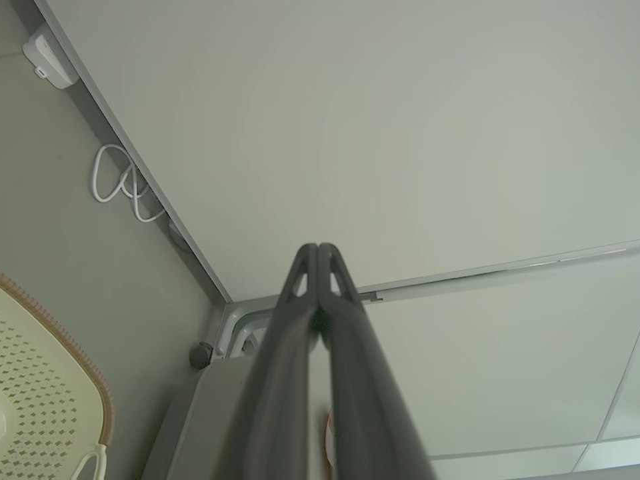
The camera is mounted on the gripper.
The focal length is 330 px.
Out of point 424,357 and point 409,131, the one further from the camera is point 424,357.
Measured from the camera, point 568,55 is 53 cm away.
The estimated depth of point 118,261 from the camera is 69 cm.
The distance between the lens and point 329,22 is 52 cm.
